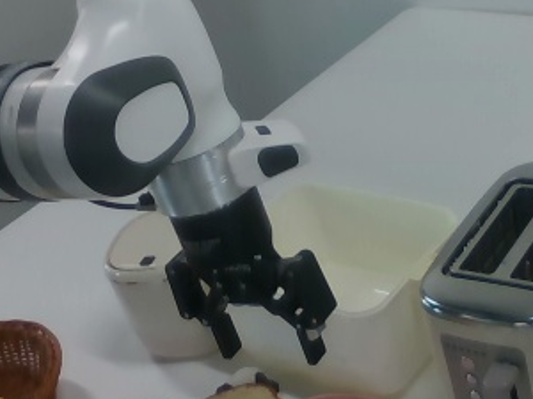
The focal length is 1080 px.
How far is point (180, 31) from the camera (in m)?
0.78
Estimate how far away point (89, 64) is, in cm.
73.3
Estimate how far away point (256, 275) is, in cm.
88.6
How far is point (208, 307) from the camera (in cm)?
92.6
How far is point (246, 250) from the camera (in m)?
0.86
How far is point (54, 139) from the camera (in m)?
0.71
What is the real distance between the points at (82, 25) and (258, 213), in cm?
20.6
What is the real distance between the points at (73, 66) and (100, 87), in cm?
3.1
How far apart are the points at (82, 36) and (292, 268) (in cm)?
24.3
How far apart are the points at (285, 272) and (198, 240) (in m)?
0.07
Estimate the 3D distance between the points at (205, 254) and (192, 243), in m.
0.01
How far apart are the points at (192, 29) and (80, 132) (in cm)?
13.2
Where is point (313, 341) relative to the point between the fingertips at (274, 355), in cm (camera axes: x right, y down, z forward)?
3.7, -1.8, -4.3
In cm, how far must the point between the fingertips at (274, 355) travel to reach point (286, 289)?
7.2
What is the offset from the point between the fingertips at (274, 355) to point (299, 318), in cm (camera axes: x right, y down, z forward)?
2.6, -3.8, -5.7
